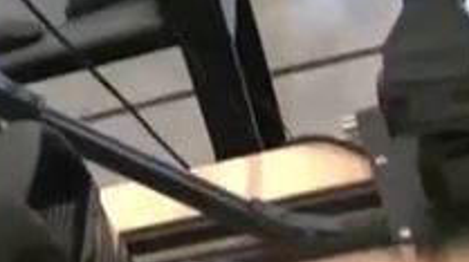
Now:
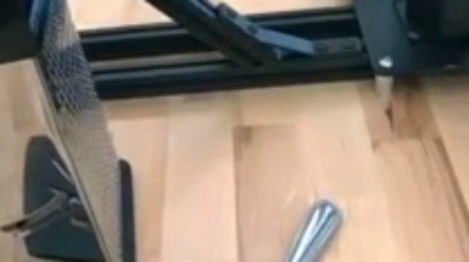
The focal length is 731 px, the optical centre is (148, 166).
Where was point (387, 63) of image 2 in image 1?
[406, 233]
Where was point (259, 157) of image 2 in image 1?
out of view
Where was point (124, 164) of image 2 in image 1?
out of view
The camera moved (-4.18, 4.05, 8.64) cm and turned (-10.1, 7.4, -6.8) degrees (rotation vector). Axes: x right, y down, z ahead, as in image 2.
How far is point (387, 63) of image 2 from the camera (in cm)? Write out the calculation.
Same point in image 1: (406, 233)
Lens distortion: small
Without the rotation = (406, 233) rotated by (10.1, -7.4, 6.8) degrees = (301, 127)
Disparity in x = 301 − 387 = -86 px
Pixels from centre = 301 − 148 = 153 px
Depth = (focal length × move right − pixels from centre × move ahead) ÷ disparity = (731 × (-4.18) − 153 × 8.64) ÷ (-86) = (-3055.58 − 1321.92) ÷ (-86) = -4377.5 ÷ (-86) = 50.9 cm
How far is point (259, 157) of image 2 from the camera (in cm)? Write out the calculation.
Same point in image 1: out of view, so can't triangulate
Depth ≈ 49.5 cm
